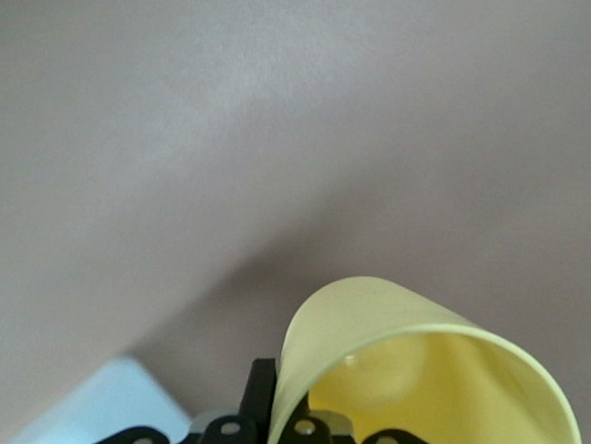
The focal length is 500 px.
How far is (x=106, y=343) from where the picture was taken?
300 millimetres

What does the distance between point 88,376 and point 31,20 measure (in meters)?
0.204

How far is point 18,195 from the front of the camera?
0.282 meters

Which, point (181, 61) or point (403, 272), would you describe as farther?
point (403, 272)

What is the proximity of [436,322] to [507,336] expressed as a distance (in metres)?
0.214

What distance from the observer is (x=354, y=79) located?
11.09 inches

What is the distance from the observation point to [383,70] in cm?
28.2

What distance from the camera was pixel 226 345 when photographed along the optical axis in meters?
0.304

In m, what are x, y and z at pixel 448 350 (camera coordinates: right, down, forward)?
(0.061, 0.051, 0.198)

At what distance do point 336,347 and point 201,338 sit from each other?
188 millimetres

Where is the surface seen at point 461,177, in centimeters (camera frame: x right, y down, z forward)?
(9.9, -2.7, 29.5)

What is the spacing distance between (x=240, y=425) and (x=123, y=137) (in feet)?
0.667

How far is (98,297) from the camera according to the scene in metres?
0.295

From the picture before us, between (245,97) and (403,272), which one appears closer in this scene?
(245,97)

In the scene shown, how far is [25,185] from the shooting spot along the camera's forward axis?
282mm

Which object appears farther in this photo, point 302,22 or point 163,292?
point 163,292

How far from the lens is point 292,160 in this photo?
0.288 meters

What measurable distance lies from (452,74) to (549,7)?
0.070 metres

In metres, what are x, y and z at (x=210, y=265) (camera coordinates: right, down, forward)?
(-0.049, 0.025, 0.295)

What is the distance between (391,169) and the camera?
0.958 feet

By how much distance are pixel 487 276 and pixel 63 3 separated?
28.9 cm
